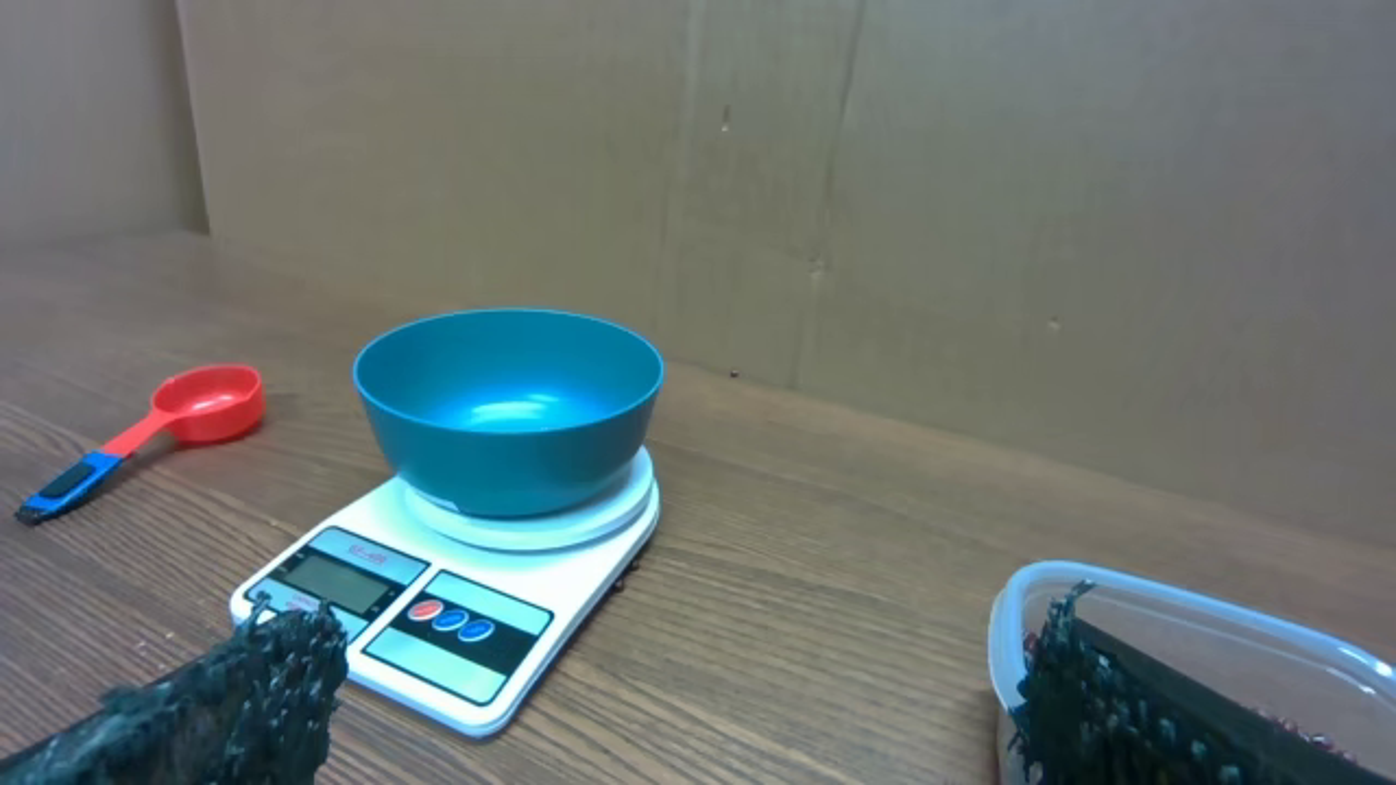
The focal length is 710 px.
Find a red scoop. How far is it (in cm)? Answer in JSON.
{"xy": [151, 426], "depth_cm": 44.3}
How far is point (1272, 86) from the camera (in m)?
0.454
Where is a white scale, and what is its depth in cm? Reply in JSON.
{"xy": [426, 611], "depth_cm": 32.9}
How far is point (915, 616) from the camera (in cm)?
38.9
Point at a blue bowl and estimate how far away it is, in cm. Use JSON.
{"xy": [509, 408], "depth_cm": 45.8}
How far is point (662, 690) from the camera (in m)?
0.326
